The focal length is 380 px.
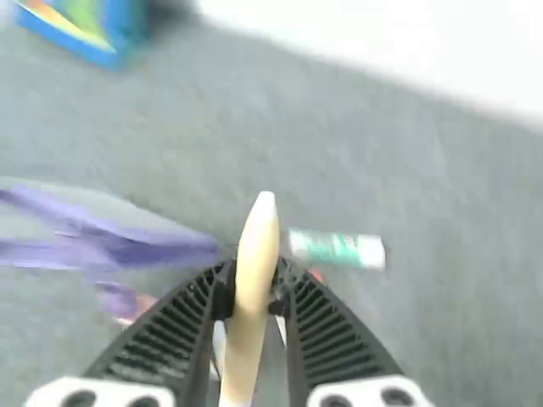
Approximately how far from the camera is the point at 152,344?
0.088 meters

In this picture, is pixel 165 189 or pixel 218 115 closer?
pixel 165 189

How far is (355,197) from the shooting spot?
1.258 feet

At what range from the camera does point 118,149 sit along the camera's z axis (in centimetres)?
43.1

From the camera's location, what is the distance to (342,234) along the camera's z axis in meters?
0.361

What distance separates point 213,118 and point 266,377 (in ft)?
0.959

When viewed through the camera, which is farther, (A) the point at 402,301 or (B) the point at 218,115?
(B) the point at 218,115

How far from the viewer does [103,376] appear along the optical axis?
0.253 ft

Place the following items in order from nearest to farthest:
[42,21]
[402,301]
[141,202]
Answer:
[402,301], [141,202], [42,21]

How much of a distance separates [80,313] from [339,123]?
1.064 ft

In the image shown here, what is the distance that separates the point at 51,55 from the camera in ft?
1.749

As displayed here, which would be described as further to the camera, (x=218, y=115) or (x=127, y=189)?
(x=218, y=115)

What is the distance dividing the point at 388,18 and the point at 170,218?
322 millimetres

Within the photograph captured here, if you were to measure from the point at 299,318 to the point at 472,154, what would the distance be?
0.374m

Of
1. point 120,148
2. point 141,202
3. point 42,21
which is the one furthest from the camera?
point 42,21

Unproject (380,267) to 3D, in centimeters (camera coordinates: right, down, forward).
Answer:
(9.0, 5.7, 34.1)

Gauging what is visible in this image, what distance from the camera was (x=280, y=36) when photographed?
0.510m

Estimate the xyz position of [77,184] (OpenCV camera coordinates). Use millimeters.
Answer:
(-214, -21, 406)

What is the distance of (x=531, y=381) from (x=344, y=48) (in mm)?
398

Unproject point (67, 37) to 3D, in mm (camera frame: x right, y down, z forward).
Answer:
(-277, -217, 499)

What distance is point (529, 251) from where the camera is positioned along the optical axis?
1.131ft

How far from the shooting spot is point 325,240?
1.105 ft

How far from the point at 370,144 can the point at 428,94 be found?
0.111 metres
